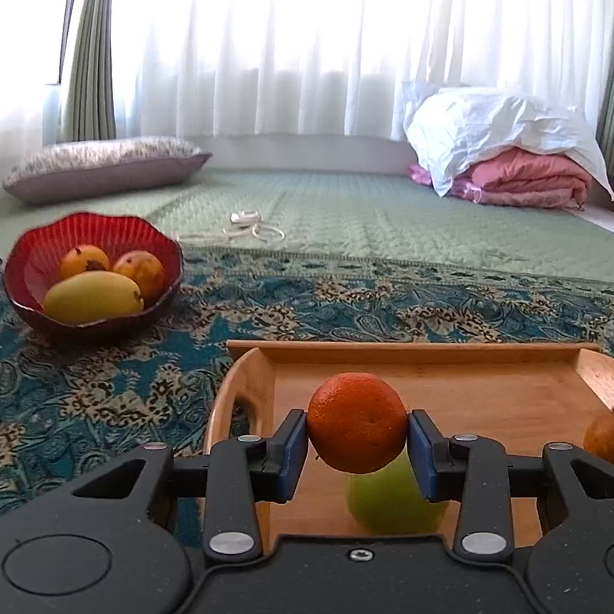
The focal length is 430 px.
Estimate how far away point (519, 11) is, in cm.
137.5
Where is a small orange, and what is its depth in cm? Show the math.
Position in the image: (357, 418)
Opposite edges: (357, 373), (357, 473)
Size in the image = 473 - 373 = 100 px
Actual size ≈ 3.6 cm
Depth = focal length · actual size / size in the image = 430 · 3.6 / 100 = 15.5 cm
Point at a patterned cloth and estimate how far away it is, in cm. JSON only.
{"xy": [5, 415], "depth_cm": 25.9}
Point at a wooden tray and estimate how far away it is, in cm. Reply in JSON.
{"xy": [527, 397], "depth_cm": 35.4}
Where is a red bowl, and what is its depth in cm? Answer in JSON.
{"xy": [31, 269], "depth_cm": 37.6}
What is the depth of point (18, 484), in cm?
20.7
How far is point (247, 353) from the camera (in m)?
0.343
